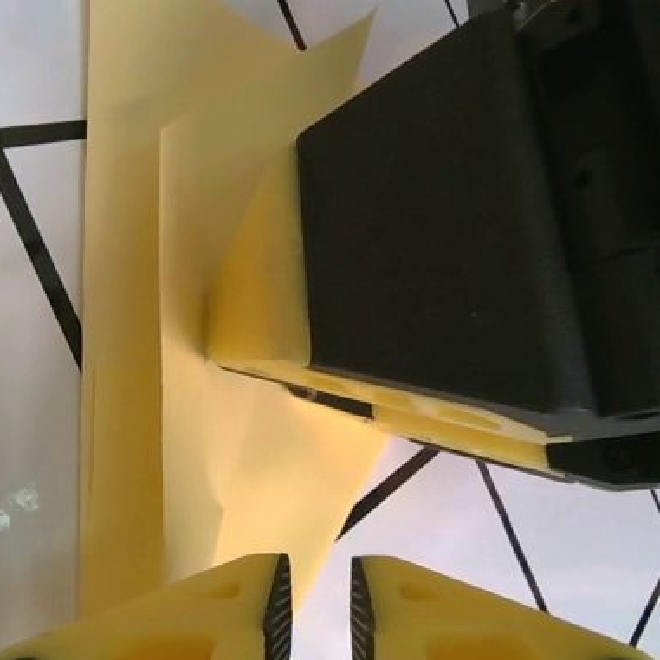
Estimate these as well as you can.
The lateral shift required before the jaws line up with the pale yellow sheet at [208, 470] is 2.2 centimeters to the left.
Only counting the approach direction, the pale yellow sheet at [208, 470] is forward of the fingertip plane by 4.2 centimeters.
